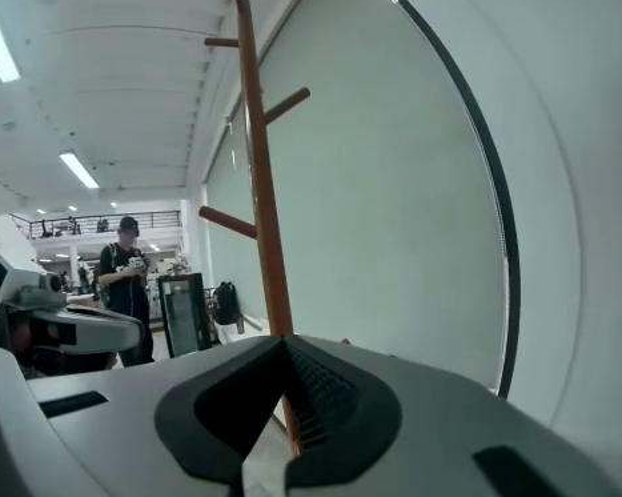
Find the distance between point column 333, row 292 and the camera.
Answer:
0.90 m
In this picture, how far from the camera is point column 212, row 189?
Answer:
2.62 m
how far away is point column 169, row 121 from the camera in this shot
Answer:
1.88 m
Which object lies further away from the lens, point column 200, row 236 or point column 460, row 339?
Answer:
Point column 200, row 236
